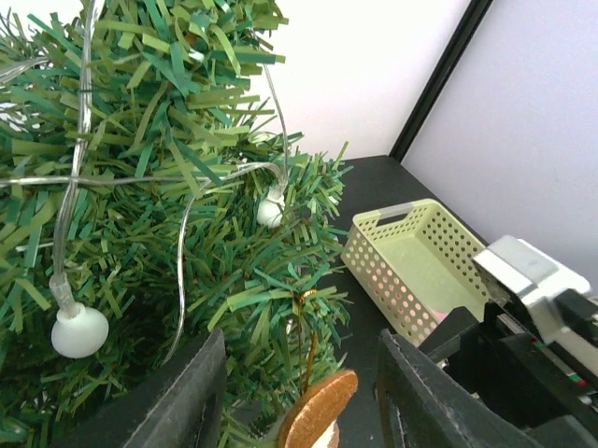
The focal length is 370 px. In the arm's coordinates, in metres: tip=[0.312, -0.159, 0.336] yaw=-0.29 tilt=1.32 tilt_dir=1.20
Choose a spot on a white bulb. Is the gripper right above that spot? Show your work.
White bulb: pixel (79, 335)
Spot straight below the gripper: (263, 423)
Error right in the picture: about -0.062 m
Error up in the picture: about 0.011 m
Picture right, in the arm's axes = (cos(yaw), sin(yaw)) = (cos(-0.29), sin(-0.29)) = (0.958, -0.286)
Picture up, in the arm's axes = (-sin(yaw), cos(yaw)) = (0.286, 0.958)
Move = error right * picture right + error up * picture up = -0.062 * (0.958, -0.286) + 0.011 * (0.286, 0.958) = (-0.056, 0.028) m
Target = tip + move = (0.312, -0.159) + (-0.056, 0.028) = (0.256, -0.131) m
Distance to move = sqrt((-0.056)^2 + 0.028^2) = 0.063 m
Lined up (within 0.02 m)? 0.063 >= 0.02, so no
